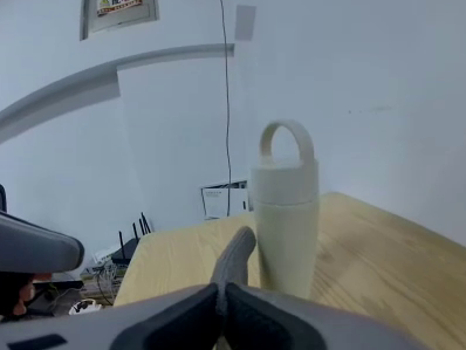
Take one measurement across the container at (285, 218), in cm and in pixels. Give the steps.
Physical size ~ 5.6 cm
Edges: (252, 208), (319, 208)
Size in pixels = 319 - 252 = 67 px
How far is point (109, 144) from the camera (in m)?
0.964
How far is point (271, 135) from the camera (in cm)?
15.4
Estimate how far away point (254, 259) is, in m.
0.297
